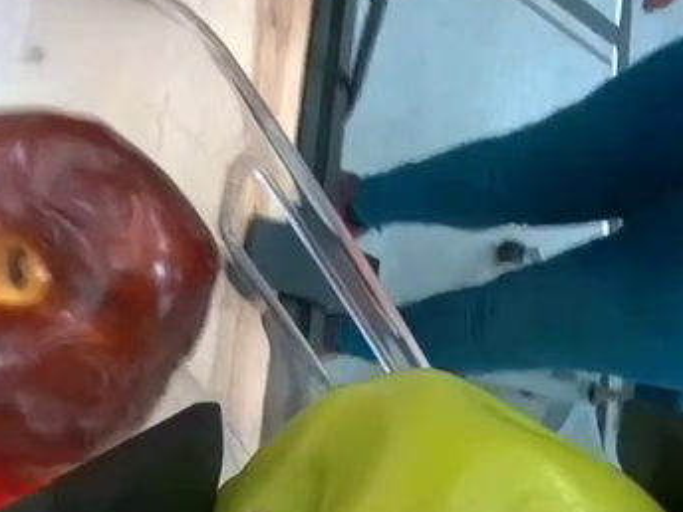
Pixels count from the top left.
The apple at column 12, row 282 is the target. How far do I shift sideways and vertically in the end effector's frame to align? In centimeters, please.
Left: 7.9 cm; up: 2.0 cm
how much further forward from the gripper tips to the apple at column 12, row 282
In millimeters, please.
20 mm
